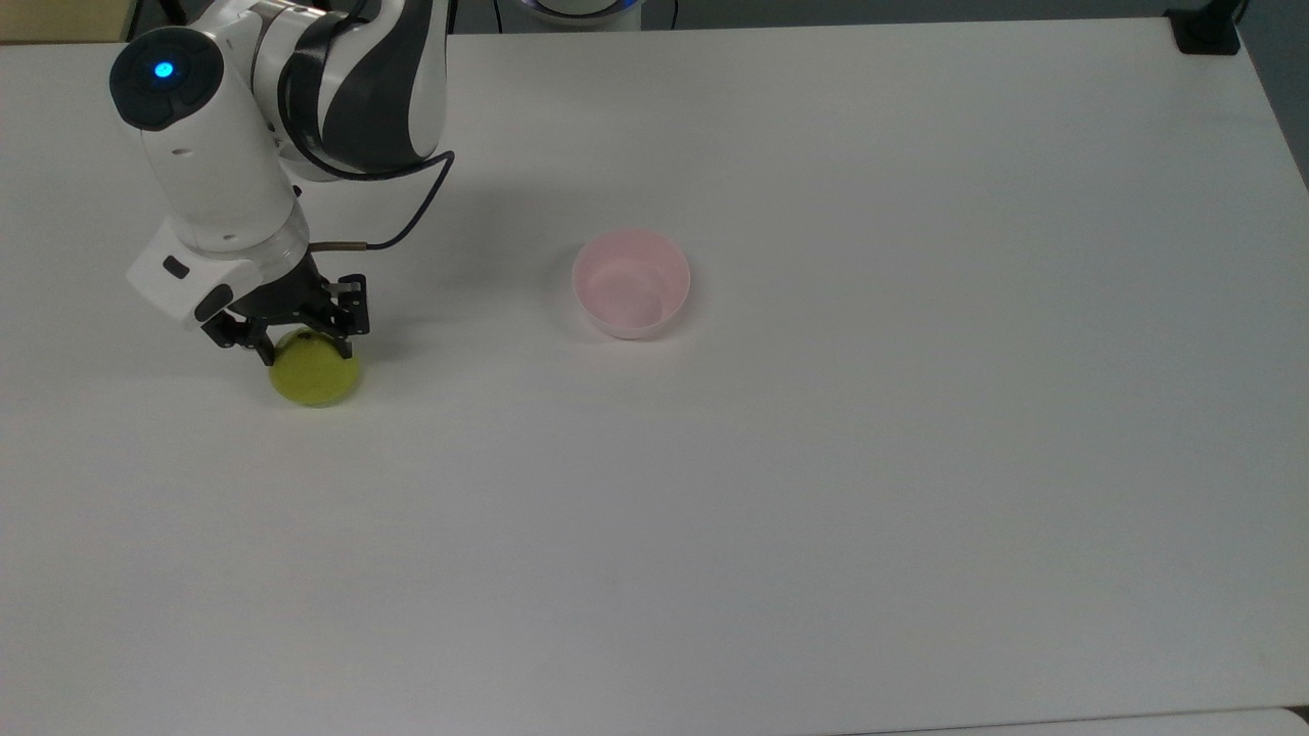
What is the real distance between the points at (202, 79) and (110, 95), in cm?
5.6
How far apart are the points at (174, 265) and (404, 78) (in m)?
0.22
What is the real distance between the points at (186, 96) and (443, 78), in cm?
17.0
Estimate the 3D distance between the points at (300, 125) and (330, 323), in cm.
22.3
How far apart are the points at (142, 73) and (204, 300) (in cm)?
16.3
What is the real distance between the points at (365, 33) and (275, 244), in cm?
16.4
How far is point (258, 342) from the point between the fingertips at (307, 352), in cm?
5.6
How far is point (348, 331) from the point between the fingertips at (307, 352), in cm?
6.2
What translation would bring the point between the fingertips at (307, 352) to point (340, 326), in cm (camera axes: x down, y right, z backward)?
-2.2, 4.4, 3.9
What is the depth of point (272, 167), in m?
0.61
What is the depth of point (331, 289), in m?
0.77
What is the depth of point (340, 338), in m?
0.82
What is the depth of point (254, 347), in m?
0.81
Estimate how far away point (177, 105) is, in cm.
54.0
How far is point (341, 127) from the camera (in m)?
0.61
